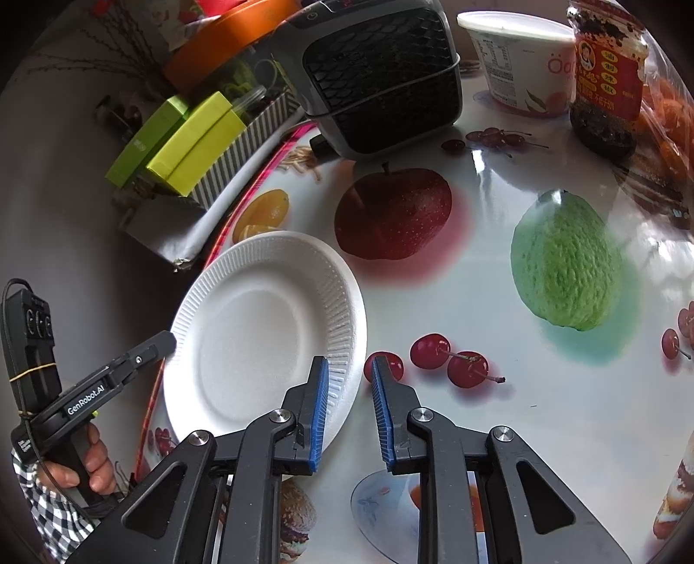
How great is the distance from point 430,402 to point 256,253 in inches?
5.96

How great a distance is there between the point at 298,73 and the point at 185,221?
0.299m

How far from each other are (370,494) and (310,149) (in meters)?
0.286

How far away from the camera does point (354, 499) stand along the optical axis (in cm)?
10.8

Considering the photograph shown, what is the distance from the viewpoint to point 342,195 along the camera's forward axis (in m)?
0.195

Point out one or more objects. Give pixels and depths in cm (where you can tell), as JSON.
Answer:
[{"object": "yoghurt tub", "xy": [521, 61]}, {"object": "glossy fruit-print table", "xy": [477, 282], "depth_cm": 12.7}]

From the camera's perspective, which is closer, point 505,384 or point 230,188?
point 505,384

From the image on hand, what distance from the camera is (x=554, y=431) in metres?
0.082

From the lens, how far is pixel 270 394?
0.150m

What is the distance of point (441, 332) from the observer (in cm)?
12.6

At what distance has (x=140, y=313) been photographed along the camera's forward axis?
806mm

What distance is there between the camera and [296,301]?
168mm

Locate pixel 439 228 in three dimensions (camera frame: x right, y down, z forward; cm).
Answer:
(5.6, -4.0, 14.9)

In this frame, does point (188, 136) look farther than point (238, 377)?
Yes

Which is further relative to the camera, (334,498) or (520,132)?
(520,132)

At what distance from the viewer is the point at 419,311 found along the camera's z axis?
13.6 cm

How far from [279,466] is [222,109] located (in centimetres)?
41.5

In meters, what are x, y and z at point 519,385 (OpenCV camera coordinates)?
(0.080, 0.041, 0.099)
